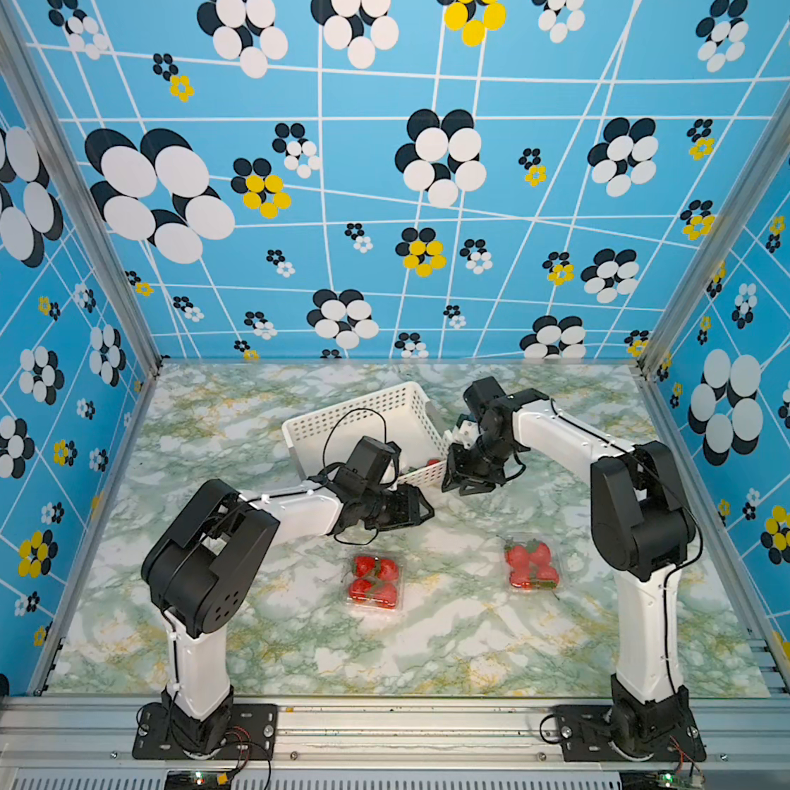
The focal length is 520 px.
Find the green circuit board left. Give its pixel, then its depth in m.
(175, 784), 0.732 m
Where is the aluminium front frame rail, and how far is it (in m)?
(341, 757), 0.744 m
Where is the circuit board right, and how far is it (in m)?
(693, 781), 0.677 m
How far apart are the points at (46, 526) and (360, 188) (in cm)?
80.8
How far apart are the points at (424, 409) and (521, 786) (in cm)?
63.5
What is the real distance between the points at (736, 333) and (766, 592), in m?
0.472
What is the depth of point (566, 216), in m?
0.990
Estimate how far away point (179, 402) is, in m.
1.161
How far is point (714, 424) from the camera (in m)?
1.044
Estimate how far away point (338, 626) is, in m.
0.853
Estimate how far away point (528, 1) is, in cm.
74.0
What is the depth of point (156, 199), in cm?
95.4
